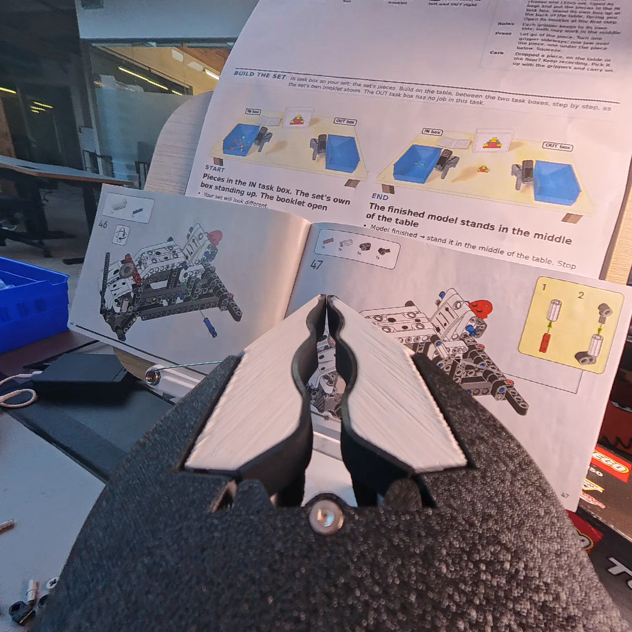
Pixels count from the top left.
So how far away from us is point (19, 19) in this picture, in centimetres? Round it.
Around 440 cm.
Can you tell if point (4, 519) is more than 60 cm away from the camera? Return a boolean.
False
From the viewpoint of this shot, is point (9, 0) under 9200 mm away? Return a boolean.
True
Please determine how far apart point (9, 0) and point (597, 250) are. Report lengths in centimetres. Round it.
Around 723 cm.
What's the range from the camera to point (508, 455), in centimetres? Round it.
Around 6 cm.
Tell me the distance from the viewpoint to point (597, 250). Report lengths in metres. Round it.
Around 0.16 m.
